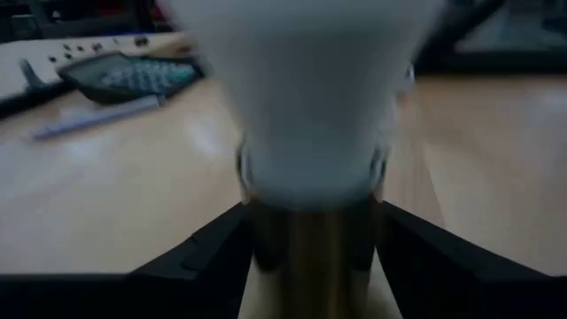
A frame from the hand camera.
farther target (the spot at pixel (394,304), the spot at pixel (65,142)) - The spot at pixel (65,142).
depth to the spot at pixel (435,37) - 351 mm.
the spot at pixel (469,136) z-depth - 233 mm.
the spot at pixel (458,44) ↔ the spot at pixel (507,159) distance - 252 mm.
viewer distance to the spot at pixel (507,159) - 202 mm.
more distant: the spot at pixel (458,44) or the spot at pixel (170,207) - The spot at pixel (458,44).
